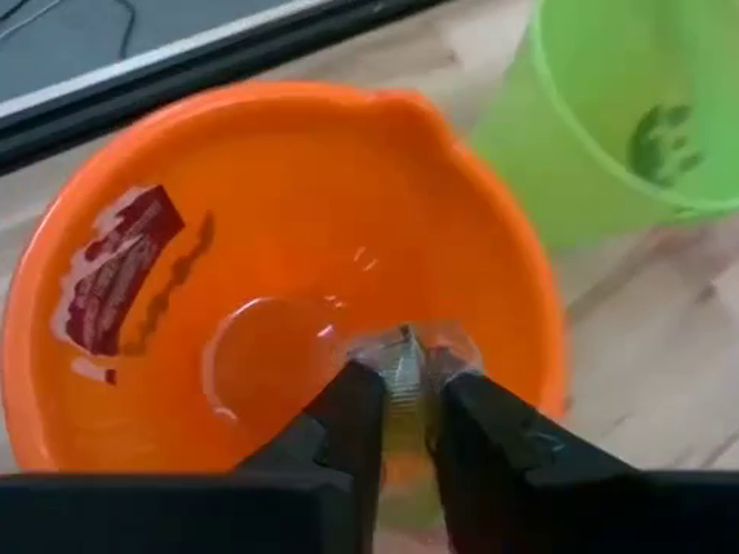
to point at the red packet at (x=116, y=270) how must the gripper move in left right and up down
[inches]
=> left by 3.7 in, then up by 0.0 in
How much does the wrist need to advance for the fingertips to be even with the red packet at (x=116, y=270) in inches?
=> 2.6 in
